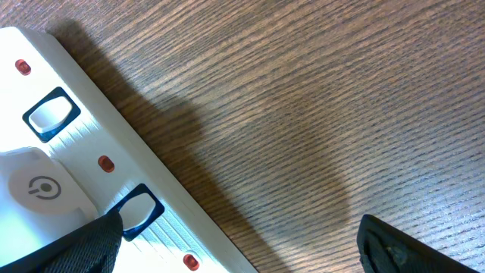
Operator: What distance separates the small red light located at <23, 67> from the camera? [centimetres] Round it.
Robot: 10
Operator: Is the target, the small red light located at <23, 67>, left or right of where the fingers are?
Robot: left
